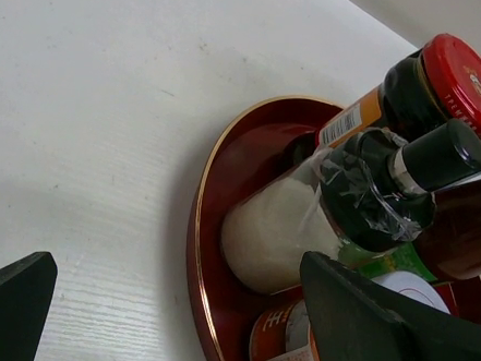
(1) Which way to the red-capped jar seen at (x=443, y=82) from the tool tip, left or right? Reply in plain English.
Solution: Right, as far as I can tell.
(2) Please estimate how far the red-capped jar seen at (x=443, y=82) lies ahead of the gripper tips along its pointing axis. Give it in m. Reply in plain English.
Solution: 0.108 metres or so.
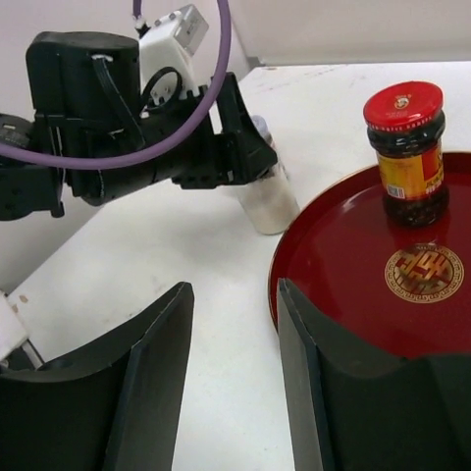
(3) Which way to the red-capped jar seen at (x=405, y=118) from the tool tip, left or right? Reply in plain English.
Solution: Right, as far as I can tell.
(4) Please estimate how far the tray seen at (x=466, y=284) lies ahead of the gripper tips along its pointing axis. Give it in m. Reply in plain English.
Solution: 0.109 metres or so.
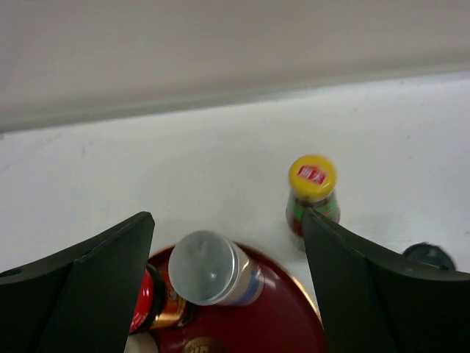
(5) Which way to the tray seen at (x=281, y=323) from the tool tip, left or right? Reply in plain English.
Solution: Right, as far as I can tell.
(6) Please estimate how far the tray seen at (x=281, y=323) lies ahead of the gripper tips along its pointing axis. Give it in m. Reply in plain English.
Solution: 0.005 metres or so.
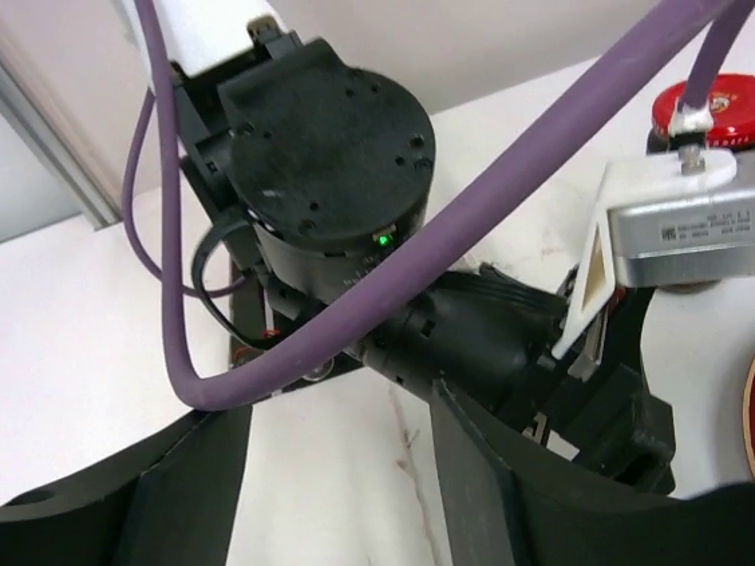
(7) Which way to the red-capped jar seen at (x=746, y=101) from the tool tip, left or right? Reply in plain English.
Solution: Right, as far as I can tell.
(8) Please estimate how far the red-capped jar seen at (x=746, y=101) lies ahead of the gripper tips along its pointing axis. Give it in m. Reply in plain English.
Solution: 0.205 metres or so.
